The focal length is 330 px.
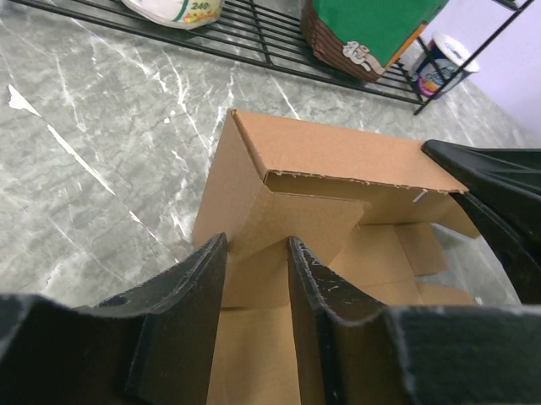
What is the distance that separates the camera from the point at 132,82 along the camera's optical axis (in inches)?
9.94

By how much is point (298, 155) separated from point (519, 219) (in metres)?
0.109

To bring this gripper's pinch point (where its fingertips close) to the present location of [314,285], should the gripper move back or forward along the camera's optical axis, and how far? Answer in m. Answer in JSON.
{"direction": "back", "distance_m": 0.059}

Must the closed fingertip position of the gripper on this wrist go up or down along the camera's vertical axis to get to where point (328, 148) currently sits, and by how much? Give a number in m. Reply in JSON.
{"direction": "up", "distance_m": 0.044}

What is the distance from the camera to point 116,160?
0.214 metres

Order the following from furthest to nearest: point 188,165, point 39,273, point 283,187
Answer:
point 188,165, point 39,273, point 283,187

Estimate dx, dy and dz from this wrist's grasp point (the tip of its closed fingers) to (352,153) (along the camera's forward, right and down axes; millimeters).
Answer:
(10, 46, -42)

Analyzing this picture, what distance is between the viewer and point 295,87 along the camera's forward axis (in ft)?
1.110

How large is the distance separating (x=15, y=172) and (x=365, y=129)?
30.4 cm

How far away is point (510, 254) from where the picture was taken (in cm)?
15.6

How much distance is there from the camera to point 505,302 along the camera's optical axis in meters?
0.303

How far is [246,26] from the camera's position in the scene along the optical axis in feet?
1.158

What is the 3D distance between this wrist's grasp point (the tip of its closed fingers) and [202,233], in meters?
0.053

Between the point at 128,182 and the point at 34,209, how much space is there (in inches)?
2.07

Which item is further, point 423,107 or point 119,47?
point 423,107

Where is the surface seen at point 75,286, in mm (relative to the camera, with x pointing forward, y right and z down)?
(169, -100, 42)

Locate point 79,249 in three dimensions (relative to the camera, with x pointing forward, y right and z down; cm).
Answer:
(17.8, -10.3, 2.4)

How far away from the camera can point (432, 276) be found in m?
0.280

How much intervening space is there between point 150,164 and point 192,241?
0.203 feet

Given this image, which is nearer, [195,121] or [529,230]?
[529,230]

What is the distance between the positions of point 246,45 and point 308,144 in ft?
0.720

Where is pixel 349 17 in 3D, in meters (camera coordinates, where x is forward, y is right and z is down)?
(0.315, 0.077, -0.181)

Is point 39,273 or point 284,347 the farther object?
point 284,347

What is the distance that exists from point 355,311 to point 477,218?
5.40 inches

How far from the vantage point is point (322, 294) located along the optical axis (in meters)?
0.083

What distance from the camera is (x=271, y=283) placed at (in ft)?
0.586

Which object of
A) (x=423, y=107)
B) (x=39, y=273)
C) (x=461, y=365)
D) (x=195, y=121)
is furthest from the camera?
(x=423, y=107)
